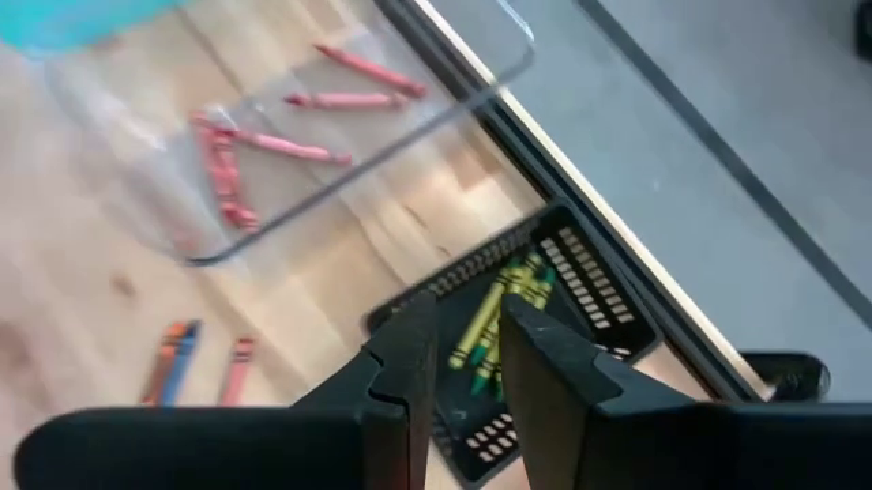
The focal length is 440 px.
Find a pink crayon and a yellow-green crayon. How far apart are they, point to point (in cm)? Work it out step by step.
Pink crayon: at (322, 101), depth ≈ 33.8 cm
Yellow-green crayon: at (488, 306), depth ≈ 30.8 cm
Offset across the image ≈ 19.6 cm
Depth offset = 33.8 − 30.8 = 3.0 cm
Total distance = √(offset across the image² + depth offset²) = √(19.6² + 3.0²) = 19.8 cm
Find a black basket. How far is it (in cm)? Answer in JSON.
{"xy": [594, 301], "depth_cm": 30.9}
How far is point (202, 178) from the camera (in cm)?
31.3
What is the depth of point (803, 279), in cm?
134.4
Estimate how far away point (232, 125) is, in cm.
32.5
